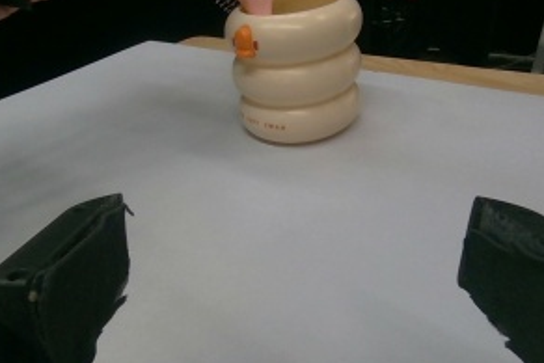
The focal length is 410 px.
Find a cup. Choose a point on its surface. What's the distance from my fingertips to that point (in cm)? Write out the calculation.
Where the fingertips would meet: at (284, 218), depth ~ 11.2 cm
Cup: at (295, 49), depth ~ 27.6 cm
Ahead = object depth - fingertip depth = 27.6 - 11.2 = 16.4 cm
Right of the fingertips ~ 2.0 cm
Down from the fingertips ~ -10.6 cm
Straight-line distance = sqrt(ahead**2 + right**2 + down**2) = sqrt(16.4**2 + 2.0**2 + (-10.6)**2) = 19.6 cm
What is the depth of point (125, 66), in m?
0.57
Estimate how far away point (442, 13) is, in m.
1.79
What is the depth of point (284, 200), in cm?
27.1
